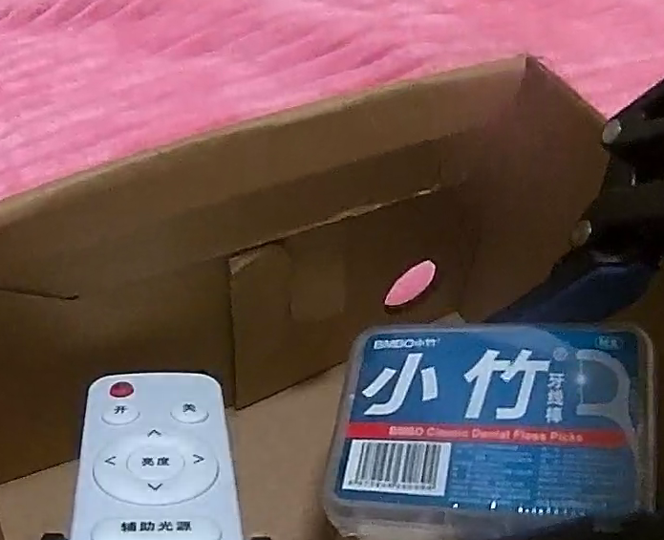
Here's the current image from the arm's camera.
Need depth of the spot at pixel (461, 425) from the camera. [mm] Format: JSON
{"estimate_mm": 170}
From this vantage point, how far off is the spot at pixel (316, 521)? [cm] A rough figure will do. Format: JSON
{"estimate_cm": 24}
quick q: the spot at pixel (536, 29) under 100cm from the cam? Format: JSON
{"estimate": true}
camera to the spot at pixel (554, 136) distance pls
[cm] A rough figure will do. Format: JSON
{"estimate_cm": 21}
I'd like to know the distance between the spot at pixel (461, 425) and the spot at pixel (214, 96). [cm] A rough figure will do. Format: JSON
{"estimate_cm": 27}
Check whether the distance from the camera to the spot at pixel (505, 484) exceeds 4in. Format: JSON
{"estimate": true}
